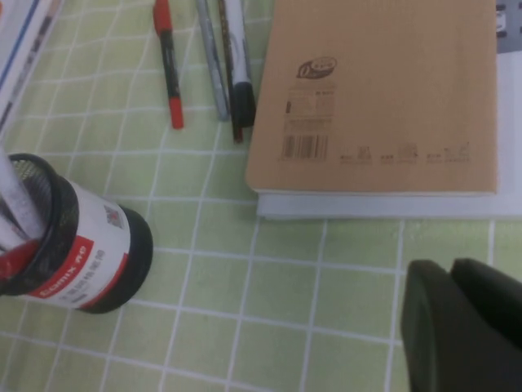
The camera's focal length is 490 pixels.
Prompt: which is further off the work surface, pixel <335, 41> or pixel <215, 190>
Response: Pixel <335, 41>

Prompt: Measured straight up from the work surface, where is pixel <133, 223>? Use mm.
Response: 18 mm

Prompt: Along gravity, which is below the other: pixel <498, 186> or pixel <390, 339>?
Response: Pixel <390, 339>

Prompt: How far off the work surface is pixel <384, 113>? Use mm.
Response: 28 mm

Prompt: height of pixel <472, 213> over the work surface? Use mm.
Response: 20 mm

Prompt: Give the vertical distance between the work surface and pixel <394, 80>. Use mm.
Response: 27 mm

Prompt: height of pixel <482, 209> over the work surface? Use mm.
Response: 20 mm

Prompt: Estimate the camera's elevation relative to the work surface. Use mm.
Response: 294 mm

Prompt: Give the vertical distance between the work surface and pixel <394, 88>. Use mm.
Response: 28 mm

